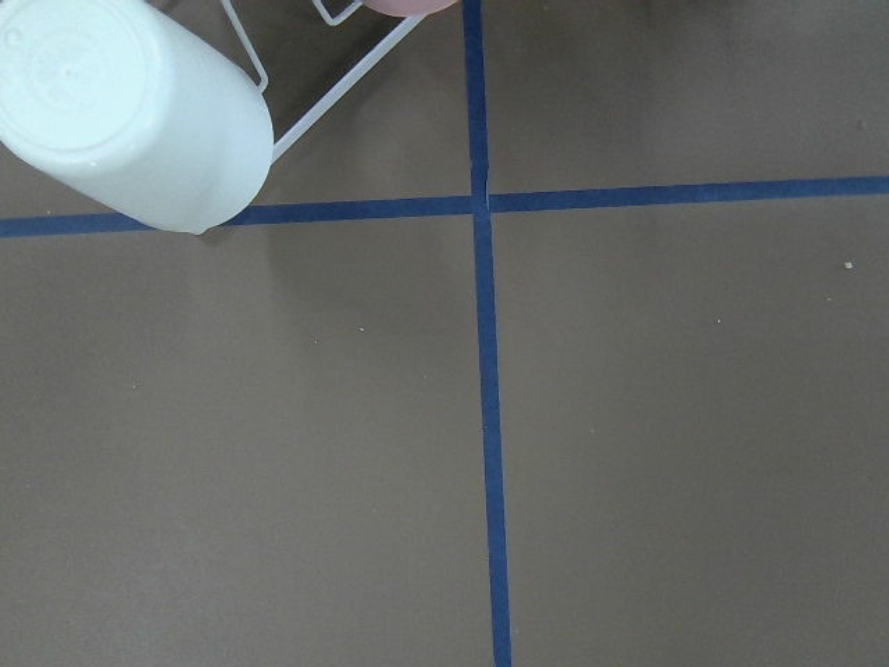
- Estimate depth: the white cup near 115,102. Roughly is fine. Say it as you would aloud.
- eighteen centimetres
